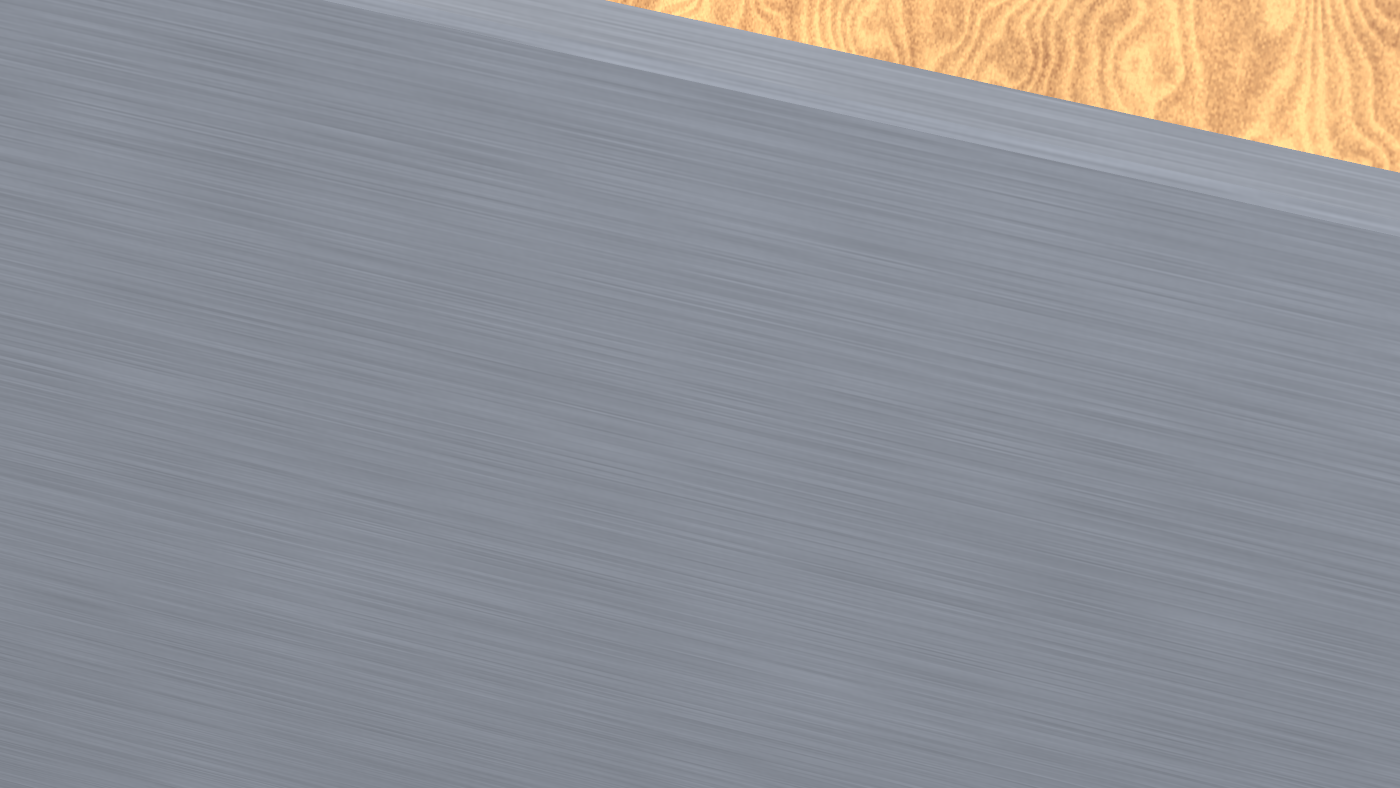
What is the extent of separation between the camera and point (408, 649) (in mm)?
372

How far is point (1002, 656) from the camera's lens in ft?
1.12

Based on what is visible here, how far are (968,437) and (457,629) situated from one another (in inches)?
3.11

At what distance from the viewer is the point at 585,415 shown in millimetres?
329

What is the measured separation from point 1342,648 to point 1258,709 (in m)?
0.02

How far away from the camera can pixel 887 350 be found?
1.012 ft

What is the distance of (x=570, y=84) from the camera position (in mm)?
291

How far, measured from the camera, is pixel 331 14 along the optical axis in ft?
0.96

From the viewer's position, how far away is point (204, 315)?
13.10 inches

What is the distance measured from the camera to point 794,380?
31.6cm

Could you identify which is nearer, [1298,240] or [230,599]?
[1298,240]

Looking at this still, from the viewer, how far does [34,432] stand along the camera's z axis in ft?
1.17

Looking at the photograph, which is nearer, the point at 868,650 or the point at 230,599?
the point at 868,650

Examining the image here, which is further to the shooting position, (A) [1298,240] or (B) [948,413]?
(B) [948,413]

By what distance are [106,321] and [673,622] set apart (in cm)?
7.2

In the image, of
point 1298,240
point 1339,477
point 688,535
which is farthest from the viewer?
point 688,535

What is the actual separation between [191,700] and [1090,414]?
14.0cm

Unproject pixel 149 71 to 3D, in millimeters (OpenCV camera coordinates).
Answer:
(-54, -32, 305)

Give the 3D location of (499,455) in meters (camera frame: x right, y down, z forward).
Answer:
(-0.022, 0.007, 0.338)

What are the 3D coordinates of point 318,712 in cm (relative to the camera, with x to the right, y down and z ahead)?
(-4.8, 4.0, 38.8)

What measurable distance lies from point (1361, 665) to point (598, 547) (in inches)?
3.32

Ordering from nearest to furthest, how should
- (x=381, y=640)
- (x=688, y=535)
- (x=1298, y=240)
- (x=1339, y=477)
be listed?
(x=1298, y=240)
(x=1339, y=477)
(x=688, y=535)
(x=381, y=640)

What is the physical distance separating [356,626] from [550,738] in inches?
1.11
